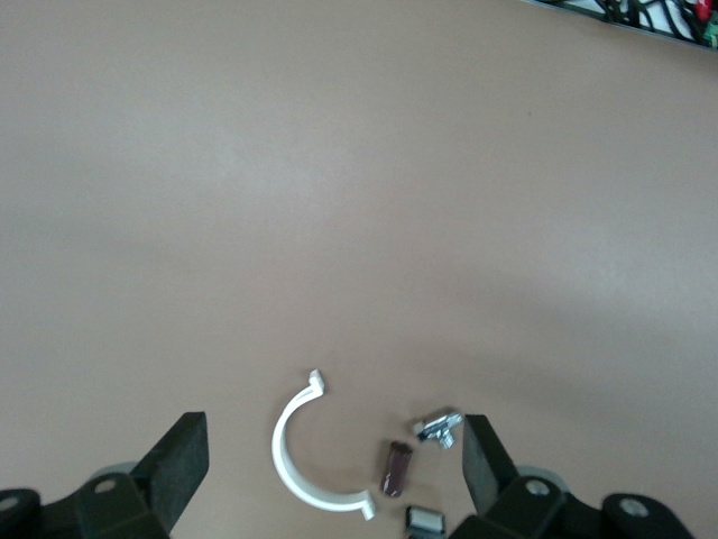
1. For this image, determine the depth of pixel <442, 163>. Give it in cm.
51.6 centimetres
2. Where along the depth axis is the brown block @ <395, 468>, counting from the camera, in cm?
53.6 centimetres
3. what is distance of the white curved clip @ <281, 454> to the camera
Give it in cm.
55.0 centimetres
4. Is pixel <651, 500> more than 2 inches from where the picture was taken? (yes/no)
yes
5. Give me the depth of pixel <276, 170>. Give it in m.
0.530 metres
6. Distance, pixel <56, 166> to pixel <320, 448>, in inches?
19.4 inches
